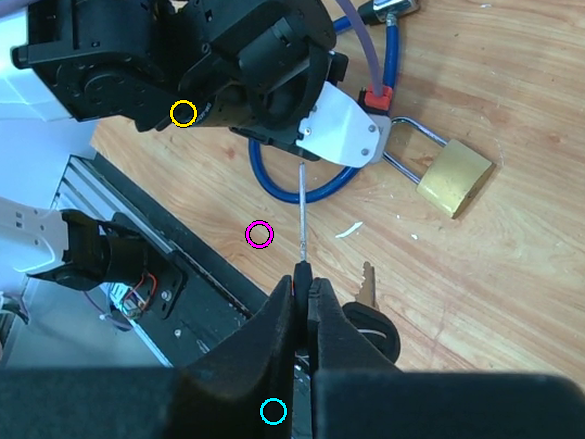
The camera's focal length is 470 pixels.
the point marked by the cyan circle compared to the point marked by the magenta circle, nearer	the point marked by the cyan circle
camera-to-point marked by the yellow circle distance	32.6 centimetres
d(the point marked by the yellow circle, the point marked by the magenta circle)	24.1 centimetres
